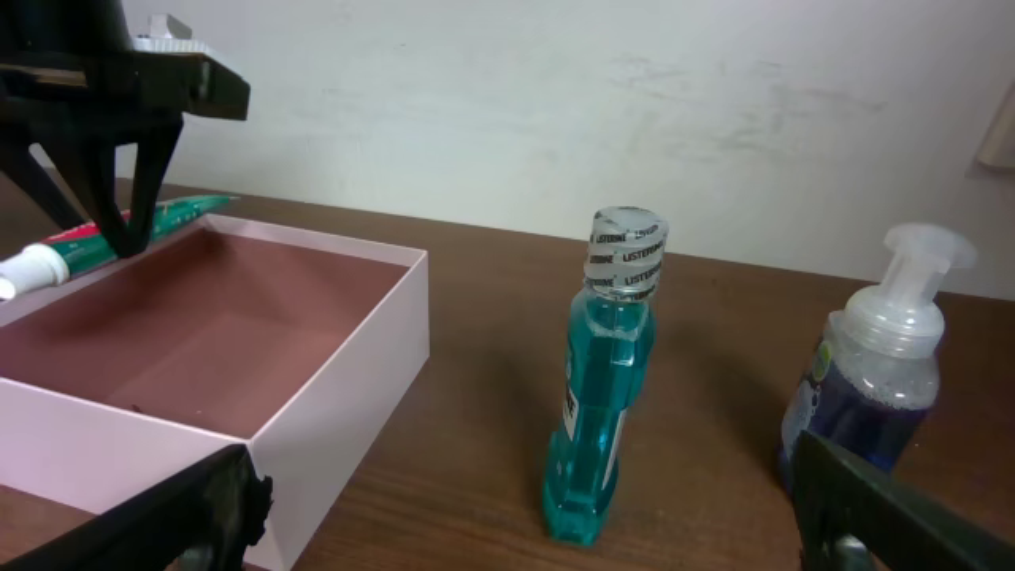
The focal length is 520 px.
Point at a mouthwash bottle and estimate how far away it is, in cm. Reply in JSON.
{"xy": [611, 332], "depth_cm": 21.2}
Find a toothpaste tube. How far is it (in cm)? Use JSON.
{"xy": [72, 252], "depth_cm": 25.7}
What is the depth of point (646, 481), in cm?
31.6
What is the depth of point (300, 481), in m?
0.242
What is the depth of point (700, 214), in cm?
58.6
